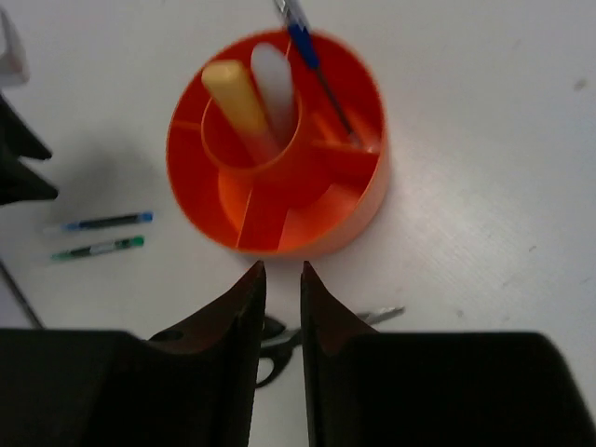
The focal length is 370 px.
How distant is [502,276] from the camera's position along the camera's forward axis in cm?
26.1

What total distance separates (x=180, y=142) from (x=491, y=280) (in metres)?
0.244

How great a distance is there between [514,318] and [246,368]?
0.236 meters

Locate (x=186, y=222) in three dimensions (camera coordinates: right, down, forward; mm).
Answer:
(-106, -7, 347)

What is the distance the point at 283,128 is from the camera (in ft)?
0.711

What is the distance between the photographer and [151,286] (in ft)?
1.145

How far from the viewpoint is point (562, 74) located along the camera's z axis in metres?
0.268

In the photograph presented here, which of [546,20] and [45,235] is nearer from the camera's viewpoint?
[546,20]

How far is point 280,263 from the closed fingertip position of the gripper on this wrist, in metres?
0.165

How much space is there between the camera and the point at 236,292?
0.353 ft

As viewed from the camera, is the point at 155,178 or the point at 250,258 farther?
the point at 155,178

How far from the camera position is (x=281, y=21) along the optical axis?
13.72 inches

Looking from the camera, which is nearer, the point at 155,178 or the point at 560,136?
the point at 560,136

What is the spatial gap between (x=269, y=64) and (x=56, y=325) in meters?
0.360

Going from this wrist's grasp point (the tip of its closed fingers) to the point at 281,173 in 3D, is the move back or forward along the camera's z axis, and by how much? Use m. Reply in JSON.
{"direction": "forward", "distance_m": 0.062}

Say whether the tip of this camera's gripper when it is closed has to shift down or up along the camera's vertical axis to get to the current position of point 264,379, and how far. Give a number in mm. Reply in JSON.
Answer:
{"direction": "down", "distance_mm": 107}

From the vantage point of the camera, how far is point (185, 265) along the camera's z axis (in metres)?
0.341

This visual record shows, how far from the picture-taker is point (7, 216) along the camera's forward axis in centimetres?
42.3

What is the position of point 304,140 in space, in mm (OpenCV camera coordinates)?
(4, -50, 205)

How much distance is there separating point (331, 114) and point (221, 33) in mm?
175

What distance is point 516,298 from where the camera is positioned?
25.6cm

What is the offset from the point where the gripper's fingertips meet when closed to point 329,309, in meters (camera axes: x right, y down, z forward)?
(0.014, 0.004, -0.055)

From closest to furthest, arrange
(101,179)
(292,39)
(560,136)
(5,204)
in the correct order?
(292,39)
(560,136)
(5,204)
(101,179)

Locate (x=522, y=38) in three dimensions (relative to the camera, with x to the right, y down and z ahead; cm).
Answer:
(17.5, -14.8, 28.0)

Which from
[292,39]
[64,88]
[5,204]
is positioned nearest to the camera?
[292,39]

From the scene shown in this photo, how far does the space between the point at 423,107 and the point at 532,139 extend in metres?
0.084

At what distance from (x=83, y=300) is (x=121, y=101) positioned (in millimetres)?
217
